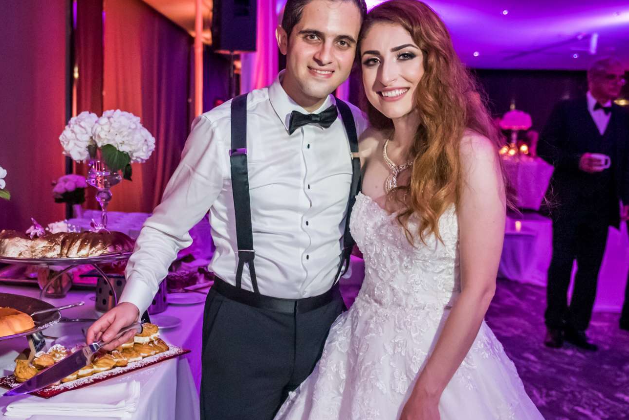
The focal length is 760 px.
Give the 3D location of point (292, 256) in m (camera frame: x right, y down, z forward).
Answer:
(-0.06, 0.12, 2.01)

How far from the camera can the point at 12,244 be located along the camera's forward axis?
2.29 metres

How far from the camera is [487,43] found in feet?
60.7

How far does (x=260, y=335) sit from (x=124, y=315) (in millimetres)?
387

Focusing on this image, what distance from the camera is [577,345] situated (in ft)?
18.5

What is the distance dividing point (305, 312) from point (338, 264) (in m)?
0.18

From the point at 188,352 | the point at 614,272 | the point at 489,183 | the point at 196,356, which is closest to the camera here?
the point at 489,183

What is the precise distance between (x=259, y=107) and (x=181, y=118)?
873 cm

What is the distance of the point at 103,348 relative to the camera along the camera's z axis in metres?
1.81

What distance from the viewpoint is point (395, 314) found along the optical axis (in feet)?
6.13

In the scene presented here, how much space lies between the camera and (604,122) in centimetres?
542

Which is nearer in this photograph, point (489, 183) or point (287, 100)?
point (489, 183)

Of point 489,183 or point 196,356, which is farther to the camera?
point 196,356

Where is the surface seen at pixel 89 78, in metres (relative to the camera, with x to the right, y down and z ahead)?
(-1.90, -1.11, 6.24)

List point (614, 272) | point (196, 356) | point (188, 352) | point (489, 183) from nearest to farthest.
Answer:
point (489, 183) < point (188, 352) < point (196, 356) < point (614, 272)

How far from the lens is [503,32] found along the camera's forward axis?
16.8 metres

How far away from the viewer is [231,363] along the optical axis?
6.55ft

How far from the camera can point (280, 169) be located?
2.03m

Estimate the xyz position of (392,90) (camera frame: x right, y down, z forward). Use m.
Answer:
(0.18, -0.28, 1.83)

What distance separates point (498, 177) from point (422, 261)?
0.26m

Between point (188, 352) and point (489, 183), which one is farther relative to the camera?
point (188, 352)

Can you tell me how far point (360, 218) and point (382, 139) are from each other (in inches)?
9.9

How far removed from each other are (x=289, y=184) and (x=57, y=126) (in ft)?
13.8
